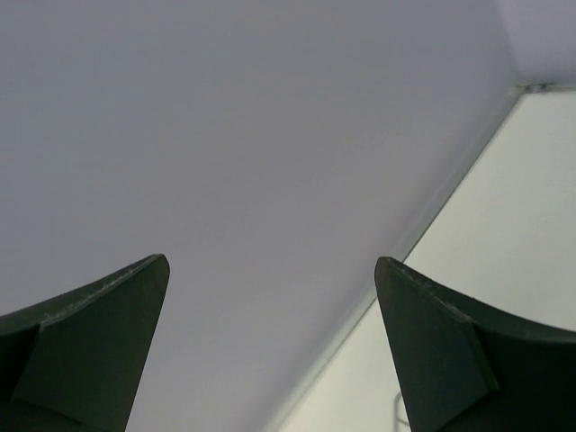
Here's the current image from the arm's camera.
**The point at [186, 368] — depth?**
About 52.0 centimeters.

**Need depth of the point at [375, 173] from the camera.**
About 58.4 centimeters.

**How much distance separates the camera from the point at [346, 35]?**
About 48.1 centimeters.

